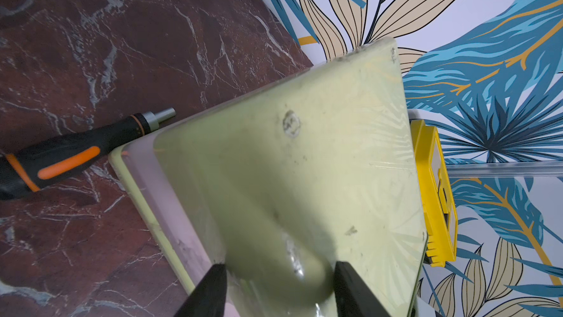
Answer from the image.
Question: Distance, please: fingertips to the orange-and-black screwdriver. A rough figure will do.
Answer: Distance from the fingertips to the orange-and-black screwdriver: 202mm.

